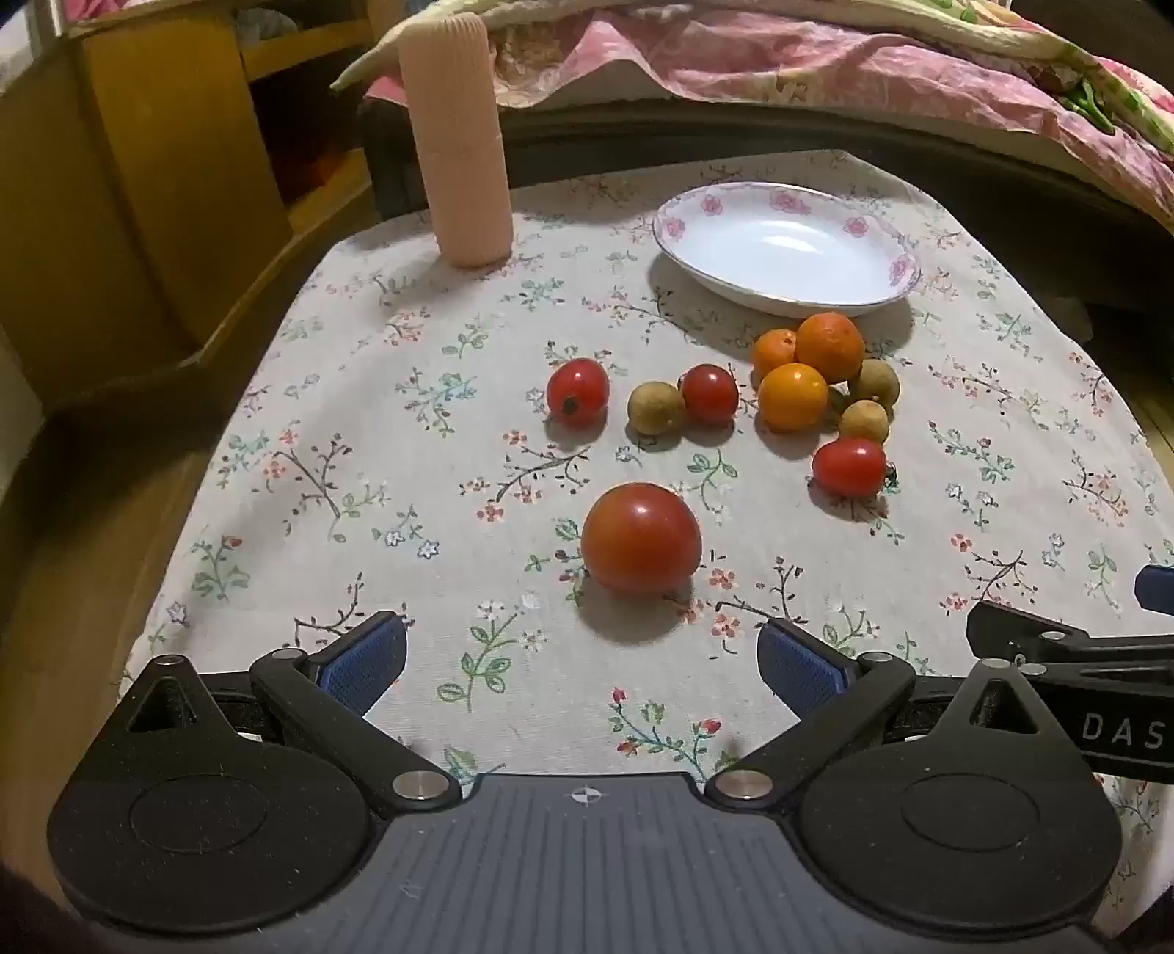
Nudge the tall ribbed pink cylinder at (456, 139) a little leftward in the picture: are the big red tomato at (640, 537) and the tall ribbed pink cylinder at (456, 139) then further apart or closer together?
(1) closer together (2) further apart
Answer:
2
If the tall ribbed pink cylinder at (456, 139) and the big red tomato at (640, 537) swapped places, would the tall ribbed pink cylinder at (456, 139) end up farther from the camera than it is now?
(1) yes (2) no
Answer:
2
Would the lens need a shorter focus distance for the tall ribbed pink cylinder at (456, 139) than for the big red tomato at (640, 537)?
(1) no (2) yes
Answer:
1
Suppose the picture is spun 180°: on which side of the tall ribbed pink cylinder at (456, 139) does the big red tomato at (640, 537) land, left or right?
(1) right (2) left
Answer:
2
